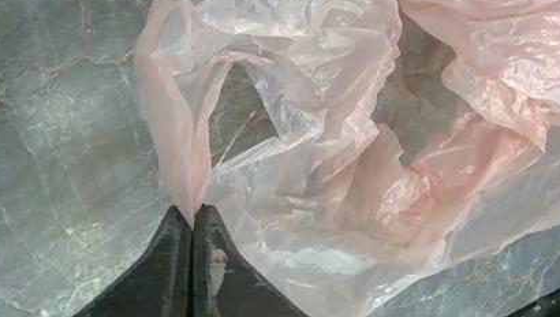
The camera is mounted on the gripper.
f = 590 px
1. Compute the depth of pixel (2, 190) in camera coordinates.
19.6 centimeters.
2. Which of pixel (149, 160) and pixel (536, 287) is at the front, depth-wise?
Pixel (149, 160).
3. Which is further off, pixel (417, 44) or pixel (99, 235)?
Pixel (417, 44).
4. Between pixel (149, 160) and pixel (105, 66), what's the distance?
4.1 centimeters.
